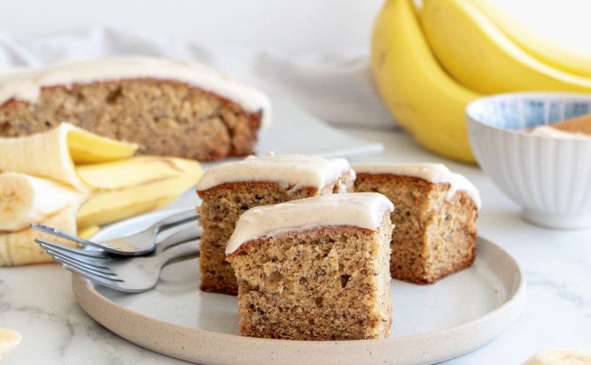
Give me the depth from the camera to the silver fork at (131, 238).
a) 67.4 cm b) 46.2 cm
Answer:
b
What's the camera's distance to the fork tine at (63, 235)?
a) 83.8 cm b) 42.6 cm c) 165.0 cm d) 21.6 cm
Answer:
b
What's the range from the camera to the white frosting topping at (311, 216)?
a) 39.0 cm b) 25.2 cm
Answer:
a
